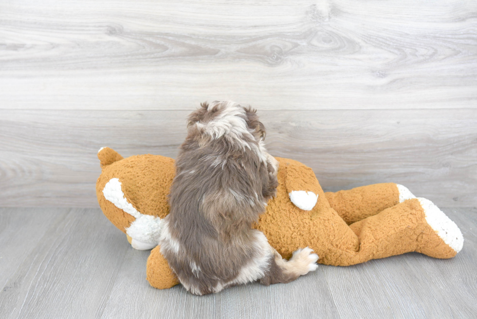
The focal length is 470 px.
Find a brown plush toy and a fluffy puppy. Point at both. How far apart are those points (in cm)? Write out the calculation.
Brown plush toy: at (283, 215), depth ≈ 77.1 cm
Fluffy puppy: at (224, 205), depth ≈ 68.7 cm
Offset across the image ≈ 9.6 cm
Depth offset = 77.1 - 68.7 = 8.4 cm
Straight-line distance = √(offset across the image² + depth offset²) = √(9.6² + 8.4²) = 12.8 cm
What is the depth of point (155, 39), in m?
0.884
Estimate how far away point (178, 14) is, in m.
0.872
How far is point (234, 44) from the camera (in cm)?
88.4
